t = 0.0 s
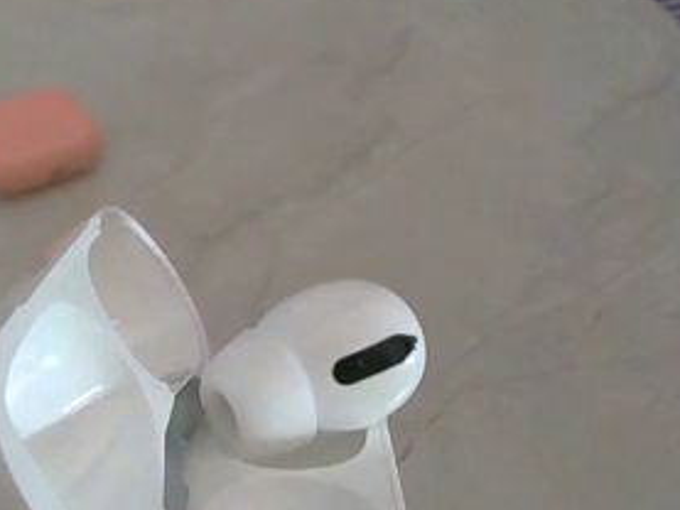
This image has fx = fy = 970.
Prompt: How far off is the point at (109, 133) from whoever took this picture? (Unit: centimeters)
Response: 44.2 cm

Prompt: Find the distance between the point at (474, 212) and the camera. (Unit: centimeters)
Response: 49.0 cm

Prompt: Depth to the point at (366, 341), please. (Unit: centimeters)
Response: 9.2 cm

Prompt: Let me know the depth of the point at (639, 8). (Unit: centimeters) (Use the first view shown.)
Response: 71.3 cm

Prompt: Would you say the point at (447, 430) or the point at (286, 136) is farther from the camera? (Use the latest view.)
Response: the point at (286, 136)

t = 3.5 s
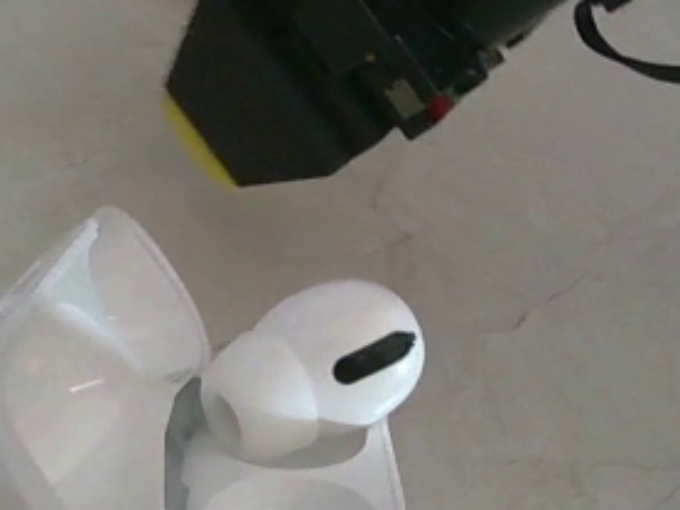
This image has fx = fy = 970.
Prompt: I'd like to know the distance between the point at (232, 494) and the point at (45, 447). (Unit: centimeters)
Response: 2.1 cm

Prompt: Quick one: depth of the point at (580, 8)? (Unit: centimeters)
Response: 25.0 cm

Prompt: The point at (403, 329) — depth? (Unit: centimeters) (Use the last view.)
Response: 9.4 cm

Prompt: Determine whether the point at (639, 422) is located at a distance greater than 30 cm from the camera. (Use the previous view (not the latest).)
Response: yep

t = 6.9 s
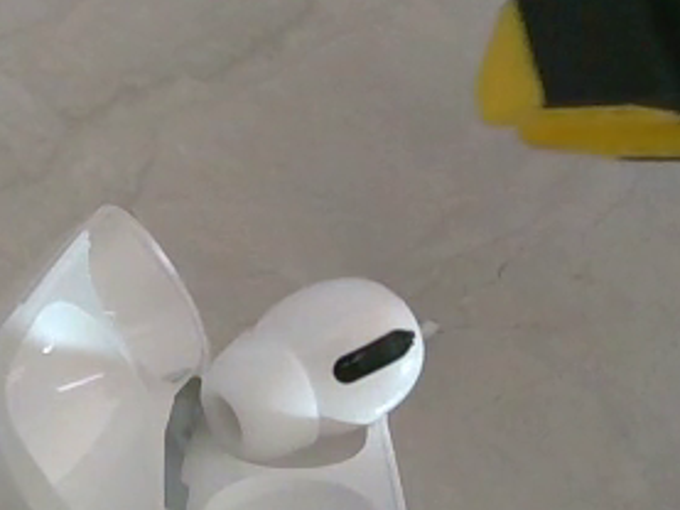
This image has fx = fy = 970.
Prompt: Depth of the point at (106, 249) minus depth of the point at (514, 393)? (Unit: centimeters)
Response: -29.0 cm

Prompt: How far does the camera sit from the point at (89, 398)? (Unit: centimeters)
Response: 7.4 cm

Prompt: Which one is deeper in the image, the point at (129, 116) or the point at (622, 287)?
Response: the point at (622, 287)

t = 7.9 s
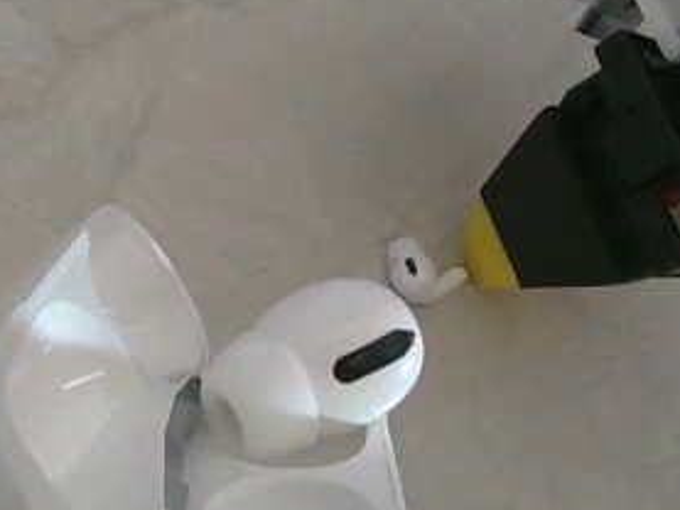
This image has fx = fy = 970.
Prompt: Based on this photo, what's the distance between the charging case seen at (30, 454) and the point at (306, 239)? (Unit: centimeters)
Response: 26.6 cm

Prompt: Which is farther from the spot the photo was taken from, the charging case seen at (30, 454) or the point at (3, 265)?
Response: the point at (3, 265)

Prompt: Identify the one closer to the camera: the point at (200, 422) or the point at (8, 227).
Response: the point at (200, 422)

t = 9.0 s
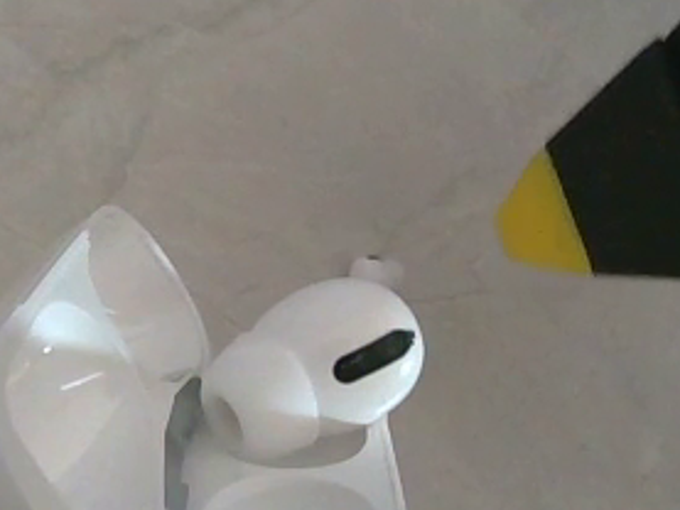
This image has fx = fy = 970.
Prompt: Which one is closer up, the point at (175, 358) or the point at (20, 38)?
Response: the point at (175, 358)

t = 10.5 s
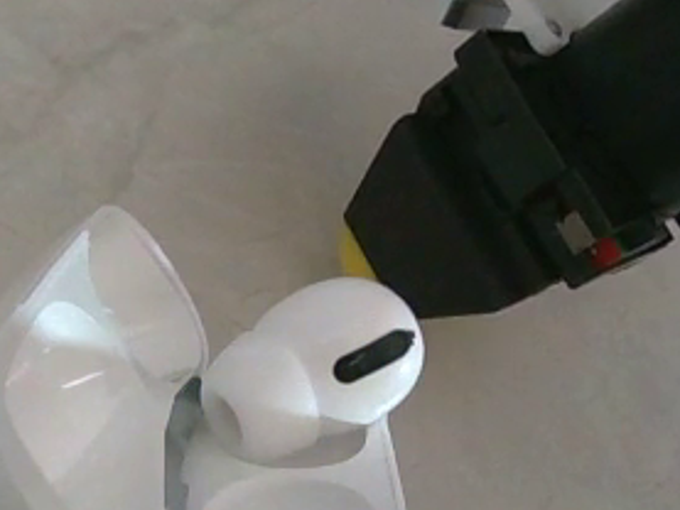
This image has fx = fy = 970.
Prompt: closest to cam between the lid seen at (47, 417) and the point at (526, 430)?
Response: the lid seen at (47, 417)

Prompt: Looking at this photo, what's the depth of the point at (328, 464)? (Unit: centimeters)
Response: 8.7 cm

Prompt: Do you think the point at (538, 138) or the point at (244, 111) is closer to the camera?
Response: the point at (538, 138)

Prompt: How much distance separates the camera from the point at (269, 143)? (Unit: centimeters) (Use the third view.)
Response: 38.1 cm

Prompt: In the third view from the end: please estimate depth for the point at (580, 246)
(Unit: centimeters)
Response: 29.8 cm

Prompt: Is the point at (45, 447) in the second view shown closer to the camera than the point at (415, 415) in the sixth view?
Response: yep

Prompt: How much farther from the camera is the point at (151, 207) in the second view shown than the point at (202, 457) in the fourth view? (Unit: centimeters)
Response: 24.0 cm

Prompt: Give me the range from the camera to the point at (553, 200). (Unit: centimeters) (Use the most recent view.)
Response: 24.4 cm

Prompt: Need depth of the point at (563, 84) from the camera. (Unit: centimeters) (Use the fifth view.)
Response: 46.8 cm

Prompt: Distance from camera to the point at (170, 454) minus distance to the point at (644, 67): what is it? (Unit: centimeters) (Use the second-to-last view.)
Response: -14.8 cm

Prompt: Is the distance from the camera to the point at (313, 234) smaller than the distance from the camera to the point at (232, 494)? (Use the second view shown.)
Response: nope

